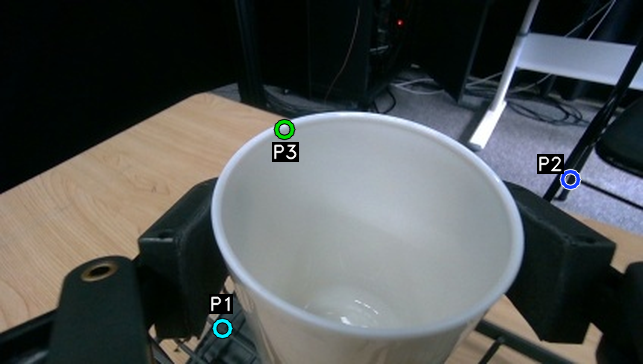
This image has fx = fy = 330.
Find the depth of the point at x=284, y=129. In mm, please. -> 90 millimetres.
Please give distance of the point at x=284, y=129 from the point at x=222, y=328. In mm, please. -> 179 millimetres.
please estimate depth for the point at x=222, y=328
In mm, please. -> 218 millimetres.
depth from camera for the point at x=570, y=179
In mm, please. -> 1053 millimetres.
